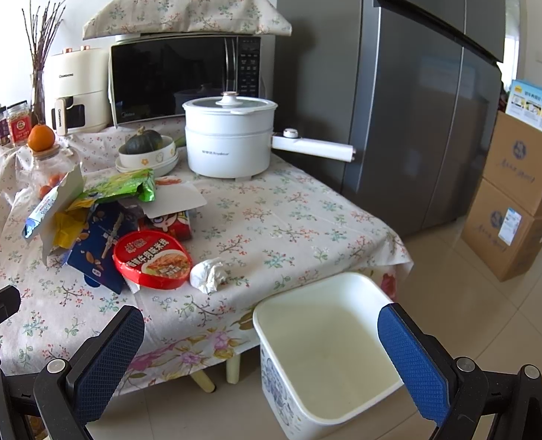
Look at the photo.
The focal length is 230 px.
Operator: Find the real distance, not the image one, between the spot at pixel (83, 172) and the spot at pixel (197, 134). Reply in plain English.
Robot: About 0.447m.
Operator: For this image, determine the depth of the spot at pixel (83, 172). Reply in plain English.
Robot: The depth is 0.689m.
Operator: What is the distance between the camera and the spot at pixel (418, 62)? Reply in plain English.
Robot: Depth: 0.597m.
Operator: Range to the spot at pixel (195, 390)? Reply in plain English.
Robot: The camera is 0.471m from the spot at pixel (195, 390).
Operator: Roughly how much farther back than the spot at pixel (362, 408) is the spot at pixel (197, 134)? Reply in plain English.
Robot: Depth difference is 0.365m.
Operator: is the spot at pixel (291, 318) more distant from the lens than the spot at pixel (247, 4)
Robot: no
